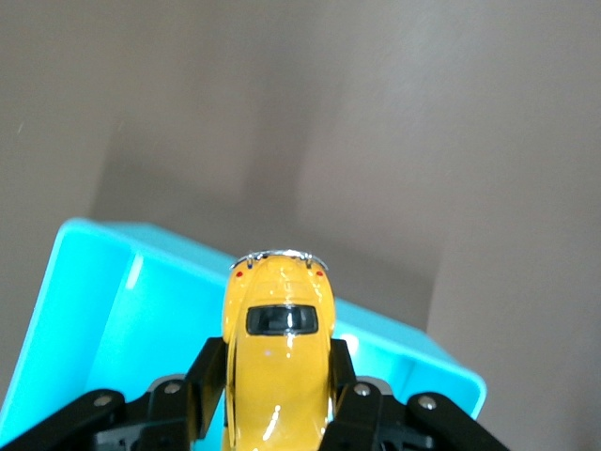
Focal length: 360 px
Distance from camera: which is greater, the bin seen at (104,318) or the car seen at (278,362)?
the bin
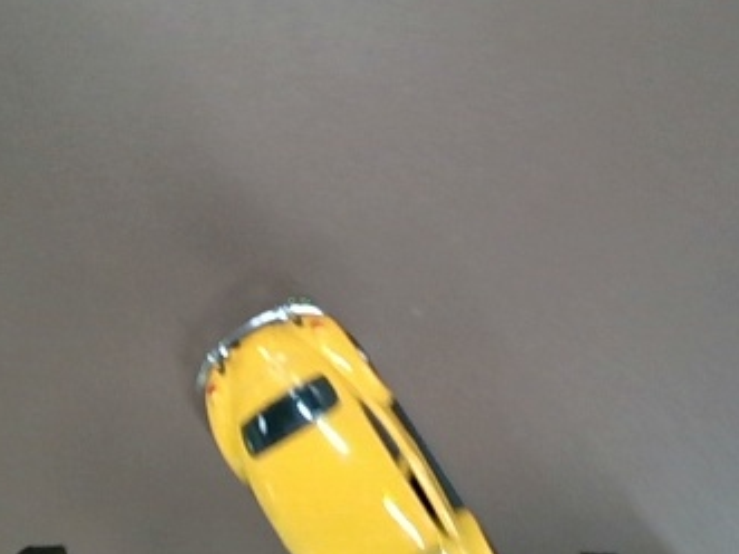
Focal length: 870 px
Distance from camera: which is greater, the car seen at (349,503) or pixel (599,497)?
pixel (599,497)
